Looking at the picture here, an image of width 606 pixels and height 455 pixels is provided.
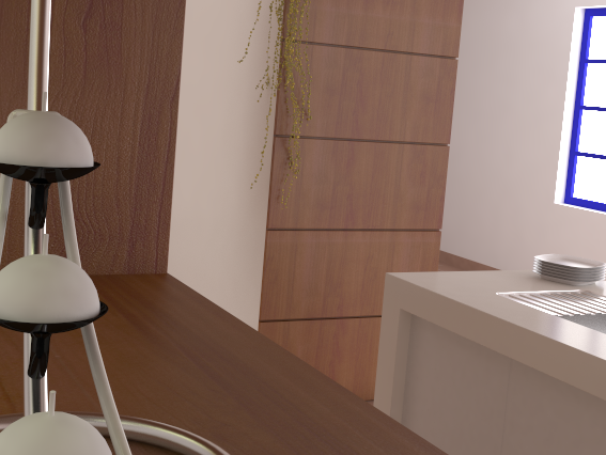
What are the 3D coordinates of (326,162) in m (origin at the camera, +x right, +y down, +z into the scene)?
(0.10, -0.28, 4.11)

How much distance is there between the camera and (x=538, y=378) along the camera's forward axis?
2682 millimetres

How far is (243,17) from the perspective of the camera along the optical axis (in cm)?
428

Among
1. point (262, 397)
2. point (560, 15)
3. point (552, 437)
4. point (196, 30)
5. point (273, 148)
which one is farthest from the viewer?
point (560, 15)

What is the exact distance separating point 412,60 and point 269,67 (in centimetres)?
66

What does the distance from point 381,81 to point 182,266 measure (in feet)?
4.97

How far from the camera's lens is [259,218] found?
4.11 m

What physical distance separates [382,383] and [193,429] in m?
2.96

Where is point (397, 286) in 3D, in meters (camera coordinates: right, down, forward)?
(0.32, 0.20, 3.23)

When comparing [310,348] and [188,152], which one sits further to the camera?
[188,152]

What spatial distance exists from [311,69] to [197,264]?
50.3 inches

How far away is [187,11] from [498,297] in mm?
2624

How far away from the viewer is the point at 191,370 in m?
0.49

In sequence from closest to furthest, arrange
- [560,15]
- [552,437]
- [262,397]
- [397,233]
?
[262,397] < [552,437] < [397,233] < [560,15]

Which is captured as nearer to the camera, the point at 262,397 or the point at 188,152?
the point at 262,397

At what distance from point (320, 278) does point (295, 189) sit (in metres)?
0.42

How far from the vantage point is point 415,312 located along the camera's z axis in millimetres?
3136

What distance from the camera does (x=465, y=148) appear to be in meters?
7.94

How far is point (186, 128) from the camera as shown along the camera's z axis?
492cm

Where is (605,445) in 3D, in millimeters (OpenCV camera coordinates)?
(771, 556, 2460)

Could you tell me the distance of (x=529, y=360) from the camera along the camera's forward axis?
264cm

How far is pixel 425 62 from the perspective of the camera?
13.9 feet

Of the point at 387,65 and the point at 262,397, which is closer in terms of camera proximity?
the point at 262,397
